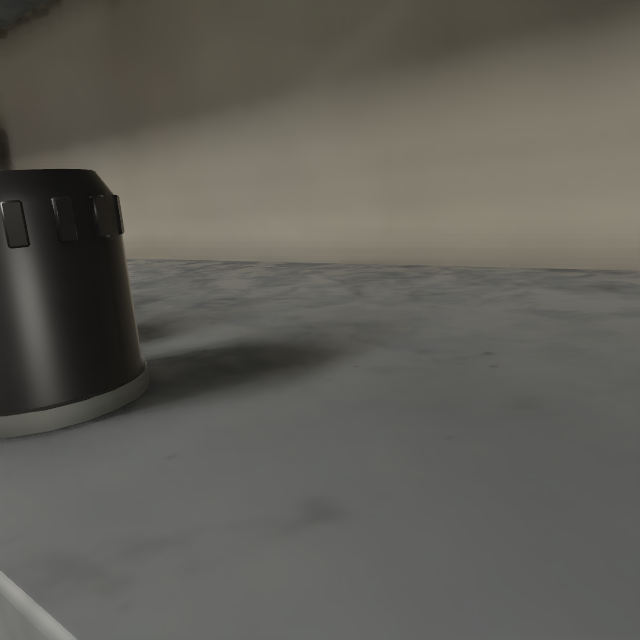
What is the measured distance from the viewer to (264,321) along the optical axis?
313 mm

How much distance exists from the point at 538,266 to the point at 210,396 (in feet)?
1.08

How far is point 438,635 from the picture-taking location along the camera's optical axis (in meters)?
0.09

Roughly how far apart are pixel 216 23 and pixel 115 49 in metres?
0.20

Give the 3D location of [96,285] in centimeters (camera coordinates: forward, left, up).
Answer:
(18.6, 7.5, 1.2)

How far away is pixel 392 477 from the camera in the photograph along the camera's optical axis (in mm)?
134

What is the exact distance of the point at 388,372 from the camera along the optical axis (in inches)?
8.27

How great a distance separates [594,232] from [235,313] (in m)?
0.27

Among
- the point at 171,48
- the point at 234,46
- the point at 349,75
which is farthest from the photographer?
the point at 171,48

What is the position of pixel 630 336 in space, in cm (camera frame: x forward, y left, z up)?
(23.0, -12.9, -0.7)

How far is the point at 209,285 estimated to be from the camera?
46.2 cm

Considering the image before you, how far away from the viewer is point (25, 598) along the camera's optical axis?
10.3cm

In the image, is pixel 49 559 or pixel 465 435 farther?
pixel 465 435

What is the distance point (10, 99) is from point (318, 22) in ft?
2.19

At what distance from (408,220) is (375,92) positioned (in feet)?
0.39

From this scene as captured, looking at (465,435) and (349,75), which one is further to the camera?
(349,75)

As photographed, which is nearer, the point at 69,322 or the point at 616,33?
the point at 69,322

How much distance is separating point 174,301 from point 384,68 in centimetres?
27.6

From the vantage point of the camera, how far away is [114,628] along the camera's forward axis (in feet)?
0.30

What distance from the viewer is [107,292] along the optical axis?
0.625ft

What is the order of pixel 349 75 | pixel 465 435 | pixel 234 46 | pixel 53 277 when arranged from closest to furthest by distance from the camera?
pixel 465 435
pixel 53 277
pixel 349 75
pixel 234 46

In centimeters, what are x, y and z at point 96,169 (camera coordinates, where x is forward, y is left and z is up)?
(81.2, 32.6, 22.0)

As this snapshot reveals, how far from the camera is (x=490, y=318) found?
279mm
